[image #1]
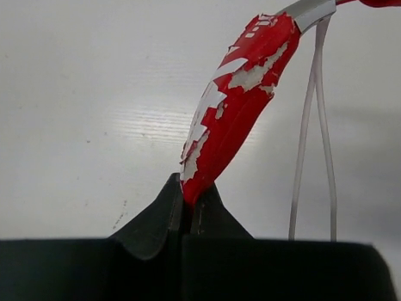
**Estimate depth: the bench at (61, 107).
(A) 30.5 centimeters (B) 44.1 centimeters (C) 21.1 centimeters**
B

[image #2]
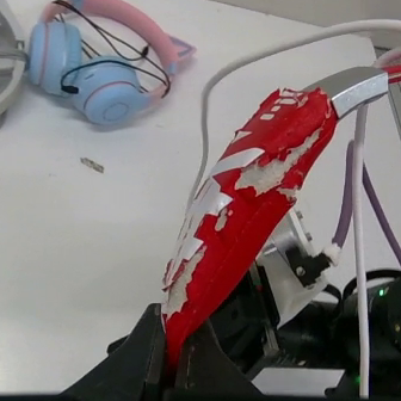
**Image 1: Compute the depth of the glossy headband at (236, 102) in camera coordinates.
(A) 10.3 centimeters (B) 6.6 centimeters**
A

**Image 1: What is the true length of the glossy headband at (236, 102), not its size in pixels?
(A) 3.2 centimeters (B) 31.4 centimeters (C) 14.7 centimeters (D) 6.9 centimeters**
D

